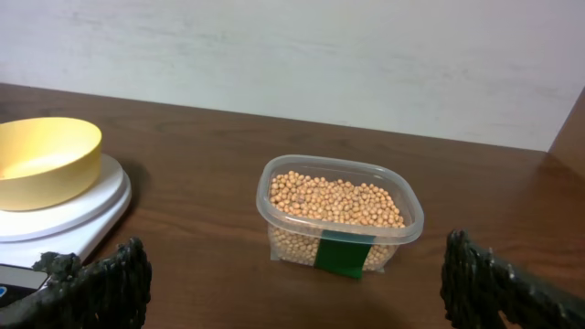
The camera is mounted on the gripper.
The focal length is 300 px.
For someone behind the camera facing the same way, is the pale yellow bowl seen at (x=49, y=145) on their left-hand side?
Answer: Yes
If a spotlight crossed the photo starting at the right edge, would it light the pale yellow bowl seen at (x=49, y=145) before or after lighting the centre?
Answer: After
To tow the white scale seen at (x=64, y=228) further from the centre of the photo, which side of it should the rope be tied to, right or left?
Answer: Left
